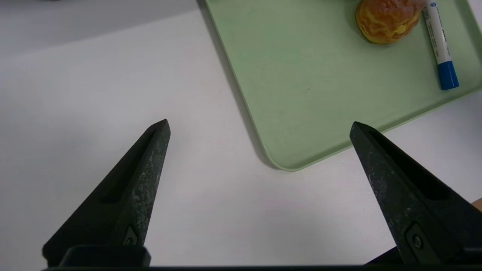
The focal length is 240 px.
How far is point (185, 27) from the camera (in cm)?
28.9
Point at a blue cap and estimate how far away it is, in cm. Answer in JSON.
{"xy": [447, 76], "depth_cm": 33.6}
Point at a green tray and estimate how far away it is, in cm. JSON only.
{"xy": [324, 80], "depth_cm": 31.2}
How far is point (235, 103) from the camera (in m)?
0.289
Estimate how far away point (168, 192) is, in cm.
26.3
